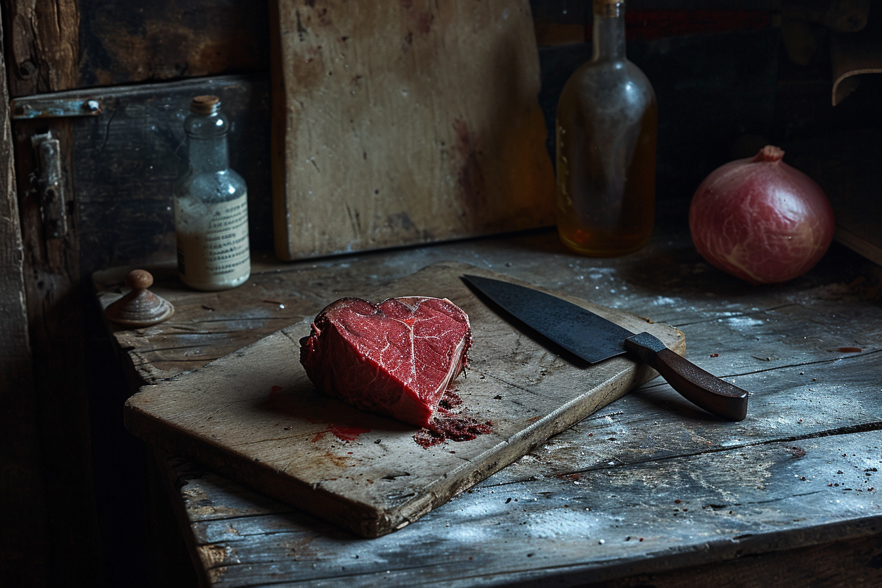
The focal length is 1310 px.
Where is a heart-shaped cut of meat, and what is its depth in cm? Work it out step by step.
Position in the image: (388, 353)
Opposite edges: (300, 356), (467, 349)
Apparent size = √((467 - 300)² + (356 - 349)²) = 167 px
Actual size ≈ 10.9 cm
Distance = focal length · actual size / apparent size = 1310 · 10.9 / 167 = 85.5 cm
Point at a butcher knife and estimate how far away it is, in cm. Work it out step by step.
Position in the image: (610, 344)
Opposite edges: (464, 275), (745, 405)
Apparent size = √((745 - 464)² + (405 - 275)²) = 310 px
Actual size ≈ 21.9 cm
Distance = focal length · actual size / apparent size = 1310 · 21.9 / 310 = 92.5 cm
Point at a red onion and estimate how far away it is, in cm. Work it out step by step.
Position in the image: (761, 220)
Opposite edges: (691, 205), (832, 233)
Apparent size = √((832 - 691)² + (233 - 205)²) = 144 px
Actual size ≈ 11.4 cm
Distance = focal length · actual size / apparent size = 1310 · 11.4 / 144 = 103.7 cm
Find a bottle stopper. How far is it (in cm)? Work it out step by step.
Position in the image: (140, 303)
Opposite edges: (105, 315), (159, 296)
Apparent size = √((159 - 105)² + (315 - 296)²) = 57 px
Actual size ≈ 4.5 cm
Distance = focal length · actual size / apparent size = 1310 · 4.5 / 57 = 103.4 cm
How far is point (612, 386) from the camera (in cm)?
89.4
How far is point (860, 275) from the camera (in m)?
1.092
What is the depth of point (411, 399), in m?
0.828
